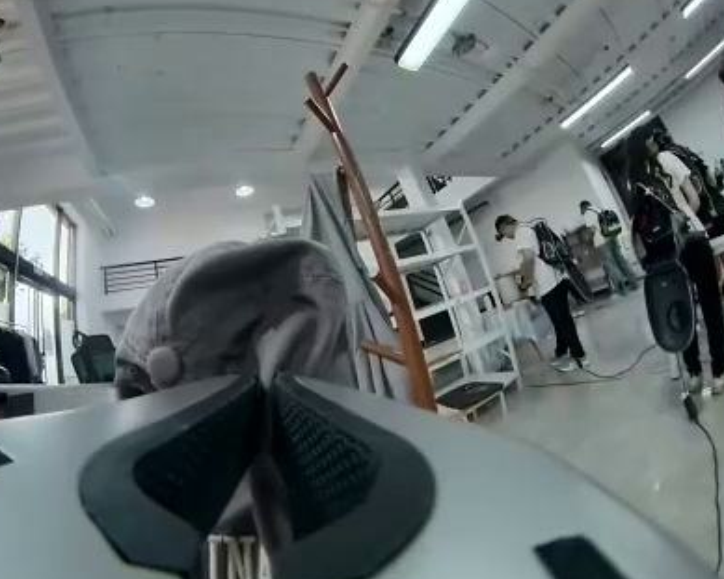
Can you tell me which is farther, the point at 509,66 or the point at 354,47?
the point at 509,66

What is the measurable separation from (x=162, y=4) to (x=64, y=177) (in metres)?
1.727

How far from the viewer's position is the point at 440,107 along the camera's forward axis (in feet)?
9.042

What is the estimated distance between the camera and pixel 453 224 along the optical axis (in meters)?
4.797

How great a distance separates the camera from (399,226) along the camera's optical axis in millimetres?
2822

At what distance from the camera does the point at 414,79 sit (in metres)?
2.193

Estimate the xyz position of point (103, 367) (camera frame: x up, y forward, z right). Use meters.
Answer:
(-0.874, 1.924, -2.337)

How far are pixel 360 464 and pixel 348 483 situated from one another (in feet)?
0.034

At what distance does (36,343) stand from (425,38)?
5.370 meters

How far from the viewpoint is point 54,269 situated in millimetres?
2860

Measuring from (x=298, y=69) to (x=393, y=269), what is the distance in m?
1.970

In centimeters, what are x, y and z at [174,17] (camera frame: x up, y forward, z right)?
(149.7, 85.7, -92.9)

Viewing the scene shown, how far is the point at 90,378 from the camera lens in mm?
1740

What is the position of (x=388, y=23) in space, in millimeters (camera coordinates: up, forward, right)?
(1802, 1491, 319)

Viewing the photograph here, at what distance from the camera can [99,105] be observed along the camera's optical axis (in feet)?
3.577

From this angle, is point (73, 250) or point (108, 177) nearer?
point (108, 177)

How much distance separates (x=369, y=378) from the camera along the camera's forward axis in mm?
557

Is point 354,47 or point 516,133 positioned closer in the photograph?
point 354,47

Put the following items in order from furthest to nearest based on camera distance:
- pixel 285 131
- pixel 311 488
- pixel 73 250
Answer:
1. pixel 73 250
2. pixel 285 131
3. pixel 311 488

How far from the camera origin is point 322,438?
0.287 ft

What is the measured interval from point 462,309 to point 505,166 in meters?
2.663

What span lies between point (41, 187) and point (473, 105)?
451.9 centimetres

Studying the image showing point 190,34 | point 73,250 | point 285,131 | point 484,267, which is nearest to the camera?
point 190,34
